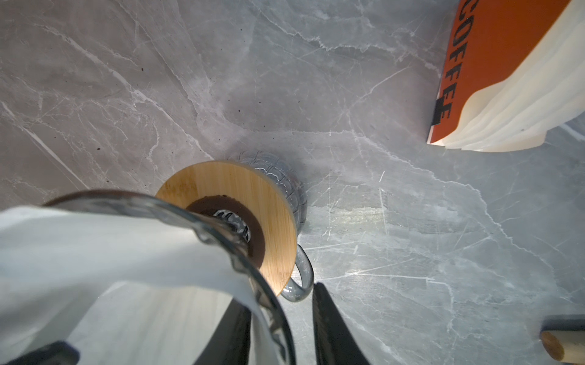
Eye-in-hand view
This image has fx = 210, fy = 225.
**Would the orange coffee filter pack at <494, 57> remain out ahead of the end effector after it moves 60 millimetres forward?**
Yes.

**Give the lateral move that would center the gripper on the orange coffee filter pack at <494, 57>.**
Right 142 millimetres.

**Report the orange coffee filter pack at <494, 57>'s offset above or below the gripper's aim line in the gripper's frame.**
Up 93 millimetres.

